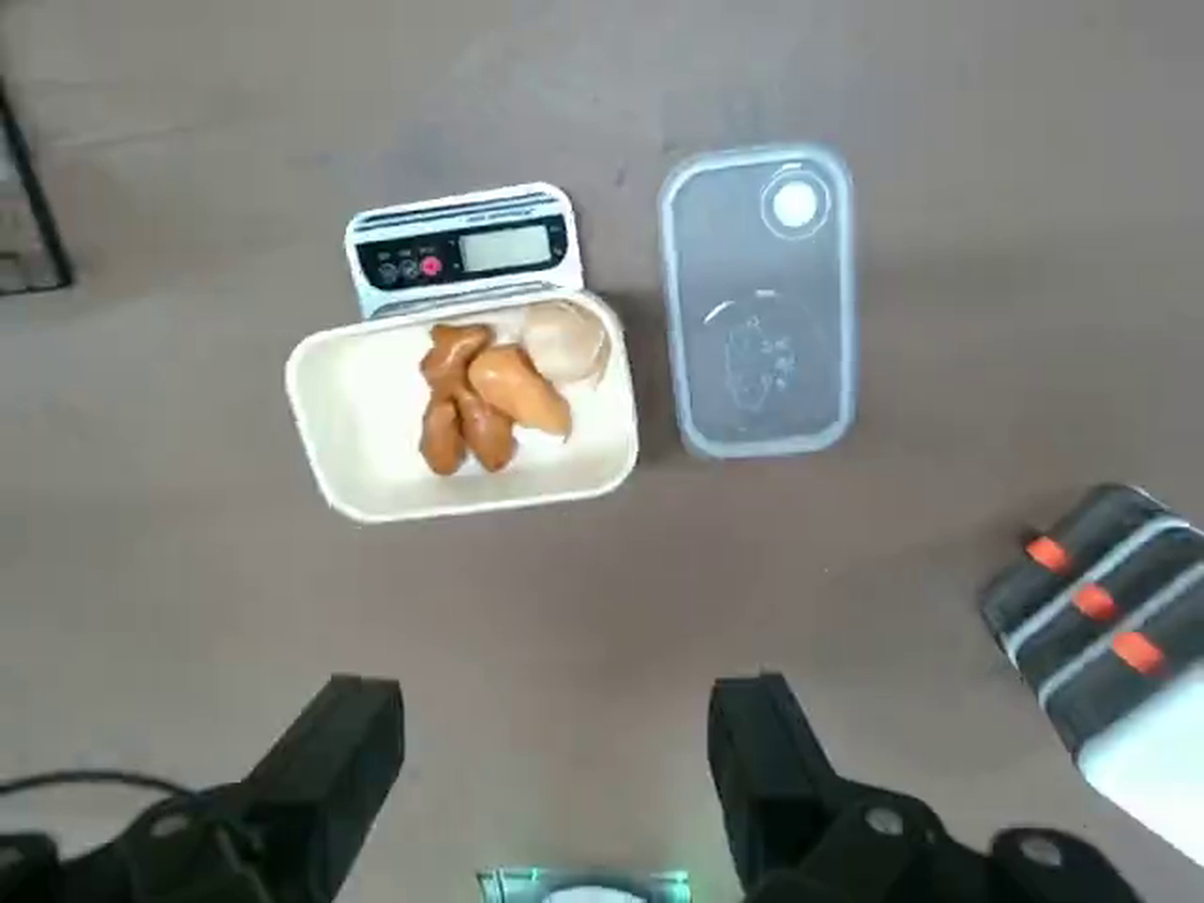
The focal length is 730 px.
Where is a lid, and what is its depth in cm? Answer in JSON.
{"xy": [755, 221], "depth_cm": 44.1}
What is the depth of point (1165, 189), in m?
0.408
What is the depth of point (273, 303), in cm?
50.0
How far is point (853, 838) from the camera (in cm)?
8.9
